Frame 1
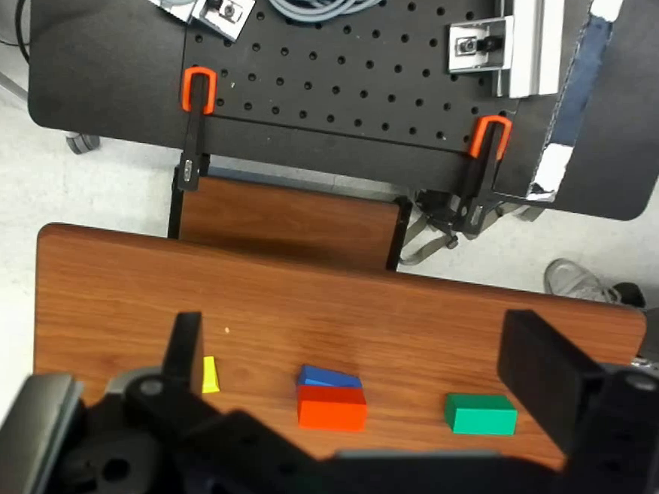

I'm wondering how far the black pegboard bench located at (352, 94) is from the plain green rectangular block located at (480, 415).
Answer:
0.332 m.
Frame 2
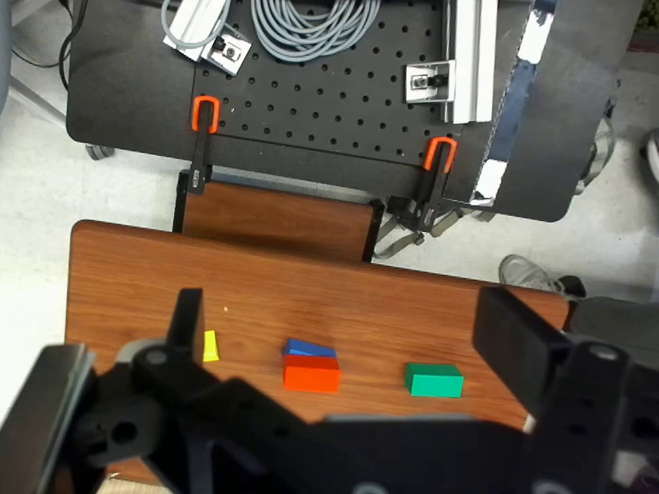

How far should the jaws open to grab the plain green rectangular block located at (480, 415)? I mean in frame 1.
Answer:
0.041 m.
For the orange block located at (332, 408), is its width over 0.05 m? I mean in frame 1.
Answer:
No.
